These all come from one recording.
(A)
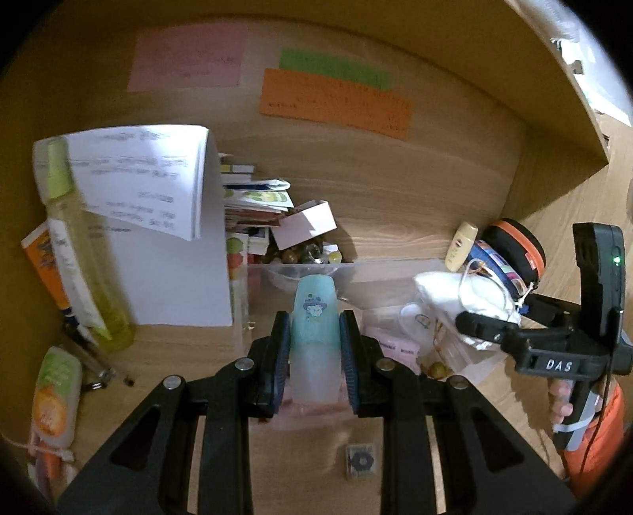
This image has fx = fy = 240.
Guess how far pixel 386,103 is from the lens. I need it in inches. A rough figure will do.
11
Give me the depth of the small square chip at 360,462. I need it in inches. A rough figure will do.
6
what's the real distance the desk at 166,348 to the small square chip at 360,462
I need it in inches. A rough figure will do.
9
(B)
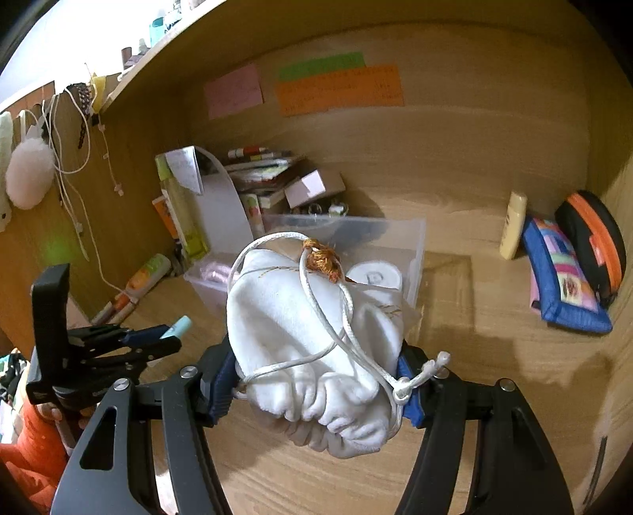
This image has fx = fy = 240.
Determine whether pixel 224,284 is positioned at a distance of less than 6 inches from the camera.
nope
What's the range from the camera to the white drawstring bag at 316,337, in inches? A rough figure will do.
3
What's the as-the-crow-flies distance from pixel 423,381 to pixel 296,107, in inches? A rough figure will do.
16
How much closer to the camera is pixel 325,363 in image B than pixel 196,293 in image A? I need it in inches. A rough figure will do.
5
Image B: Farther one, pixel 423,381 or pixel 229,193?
pixel 229,193
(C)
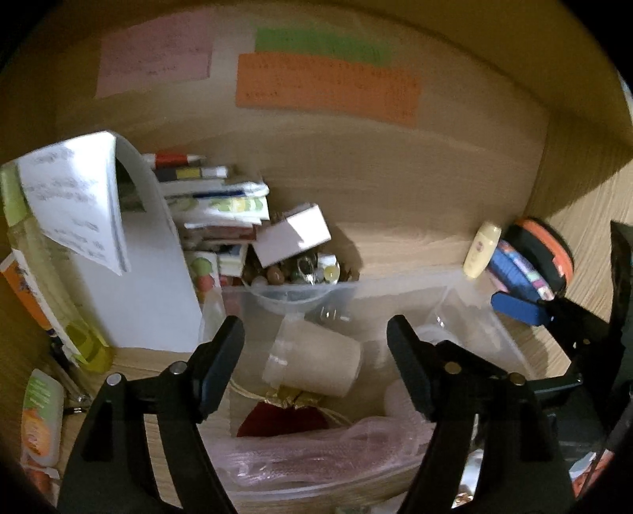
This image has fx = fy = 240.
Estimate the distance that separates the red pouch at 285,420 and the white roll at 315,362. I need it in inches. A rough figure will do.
2
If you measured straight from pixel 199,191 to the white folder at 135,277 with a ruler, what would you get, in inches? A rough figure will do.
3
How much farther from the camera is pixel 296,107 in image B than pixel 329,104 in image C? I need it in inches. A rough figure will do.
5
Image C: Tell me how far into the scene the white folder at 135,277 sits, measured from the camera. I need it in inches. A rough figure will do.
6
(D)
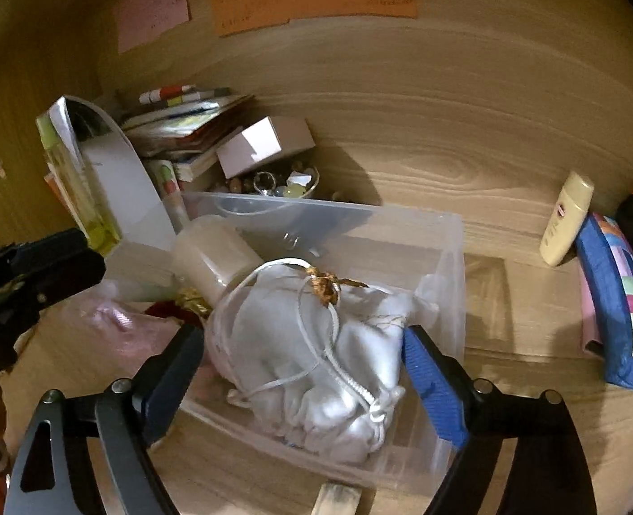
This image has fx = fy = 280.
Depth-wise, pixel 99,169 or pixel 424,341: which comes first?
pixel 424,341
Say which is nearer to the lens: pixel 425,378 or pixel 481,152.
pixel 425,378
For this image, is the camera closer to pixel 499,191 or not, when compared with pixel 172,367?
nope
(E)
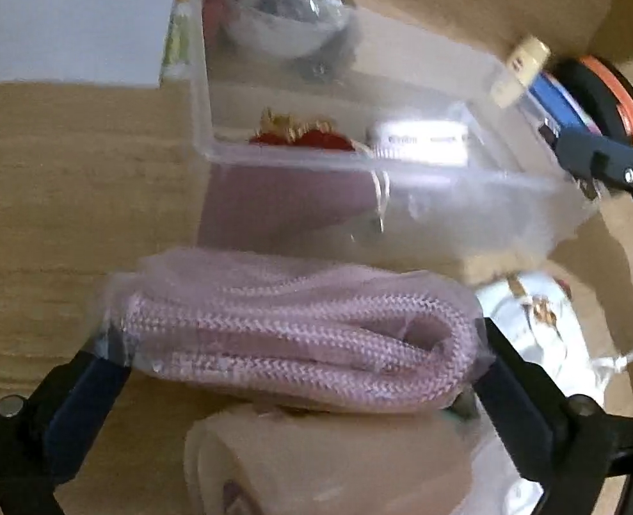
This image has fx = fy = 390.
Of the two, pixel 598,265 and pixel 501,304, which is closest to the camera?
pixel 501,304
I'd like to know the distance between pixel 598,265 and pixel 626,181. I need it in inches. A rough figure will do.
9
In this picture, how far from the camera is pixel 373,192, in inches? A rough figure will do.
6
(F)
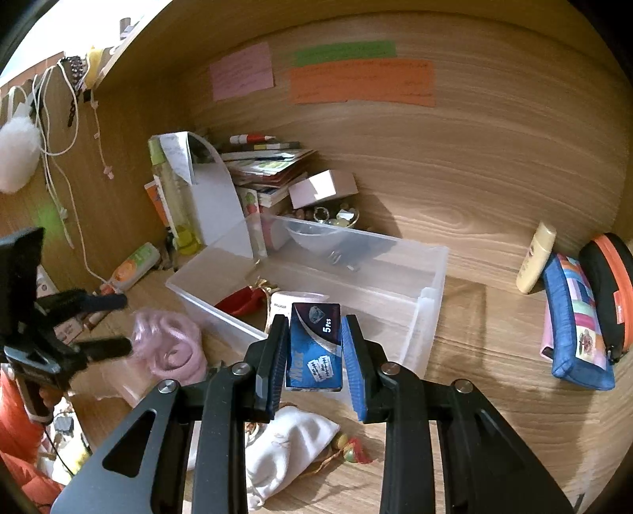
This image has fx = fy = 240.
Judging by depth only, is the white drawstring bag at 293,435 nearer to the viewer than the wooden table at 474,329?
yep
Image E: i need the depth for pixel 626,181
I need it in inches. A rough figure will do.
5
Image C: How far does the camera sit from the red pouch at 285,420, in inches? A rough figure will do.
6
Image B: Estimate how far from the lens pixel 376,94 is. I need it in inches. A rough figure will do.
11
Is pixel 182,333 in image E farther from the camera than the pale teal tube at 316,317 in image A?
nope
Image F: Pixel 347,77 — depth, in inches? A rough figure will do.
10
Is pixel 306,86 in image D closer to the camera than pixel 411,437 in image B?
nope
